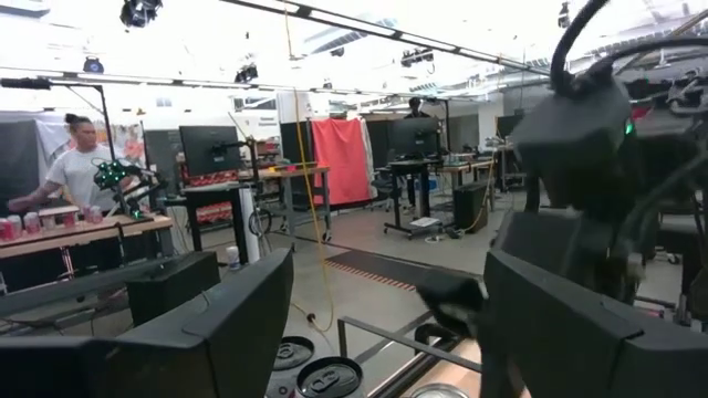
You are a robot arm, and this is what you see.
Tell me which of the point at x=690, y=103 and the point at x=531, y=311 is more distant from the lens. point at x=690, y=103
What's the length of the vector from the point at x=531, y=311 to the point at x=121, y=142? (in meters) 4.32
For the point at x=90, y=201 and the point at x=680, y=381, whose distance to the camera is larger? point at x=90, y=201
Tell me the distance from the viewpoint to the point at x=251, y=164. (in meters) 3.48
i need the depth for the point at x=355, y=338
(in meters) 2.28
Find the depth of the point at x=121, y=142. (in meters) 3.59
